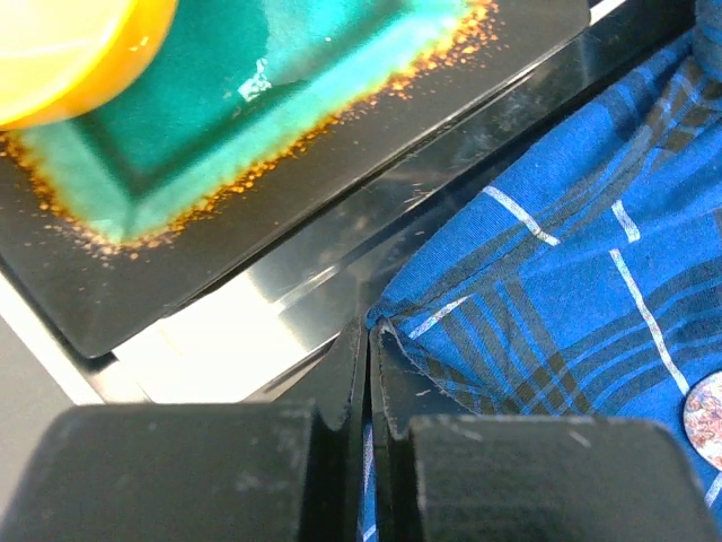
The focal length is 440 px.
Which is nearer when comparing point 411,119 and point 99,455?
point 99,455

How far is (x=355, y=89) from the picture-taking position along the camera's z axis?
0.15 metres

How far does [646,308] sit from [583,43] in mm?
106

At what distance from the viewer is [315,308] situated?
18.1cm

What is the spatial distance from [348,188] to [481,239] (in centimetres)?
5.0

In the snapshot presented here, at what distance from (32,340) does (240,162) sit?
114 mm

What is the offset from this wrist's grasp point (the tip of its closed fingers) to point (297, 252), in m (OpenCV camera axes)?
(-0.029, -0.027, 0.029)

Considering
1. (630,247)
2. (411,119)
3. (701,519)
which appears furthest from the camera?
(630,247)

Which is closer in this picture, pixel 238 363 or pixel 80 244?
pixel 80 244

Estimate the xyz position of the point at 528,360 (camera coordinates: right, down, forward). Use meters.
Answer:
(0.065, 0.036, 0.177)

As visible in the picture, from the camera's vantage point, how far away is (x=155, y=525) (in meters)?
0.03

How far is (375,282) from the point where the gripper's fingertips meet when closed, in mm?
33

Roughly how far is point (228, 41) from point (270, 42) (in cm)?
1.5

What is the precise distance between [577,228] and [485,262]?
0.04 m

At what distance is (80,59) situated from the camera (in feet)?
0.34

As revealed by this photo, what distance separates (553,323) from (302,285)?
0.10 metres

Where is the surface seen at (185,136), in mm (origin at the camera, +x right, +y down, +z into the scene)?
(-66, -49, 158)

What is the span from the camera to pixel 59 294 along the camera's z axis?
0.16 meters

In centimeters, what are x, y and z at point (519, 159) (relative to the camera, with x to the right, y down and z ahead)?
(5.5, -4.0, 15.7)

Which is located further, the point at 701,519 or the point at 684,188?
the point at 684,188

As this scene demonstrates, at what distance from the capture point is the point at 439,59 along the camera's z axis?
147 millimetres

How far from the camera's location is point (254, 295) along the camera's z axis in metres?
0.18

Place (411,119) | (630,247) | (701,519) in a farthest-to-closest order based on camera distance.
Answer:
1. (630,247)
2. (411,119)
3. (701,519)

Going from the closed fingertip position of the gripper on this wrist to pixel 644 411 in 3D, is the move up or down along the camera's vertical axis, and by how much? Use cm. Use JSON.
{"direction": "down", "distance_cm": 3.9}

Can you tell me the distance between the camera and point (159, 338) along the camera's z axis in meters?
0.18

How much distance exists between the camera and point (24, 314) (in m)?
0.17

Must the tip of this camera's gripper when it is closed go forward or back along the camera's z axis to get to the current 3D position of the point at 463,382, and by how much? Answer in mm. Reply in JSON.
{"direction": "forward", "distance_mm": 24}
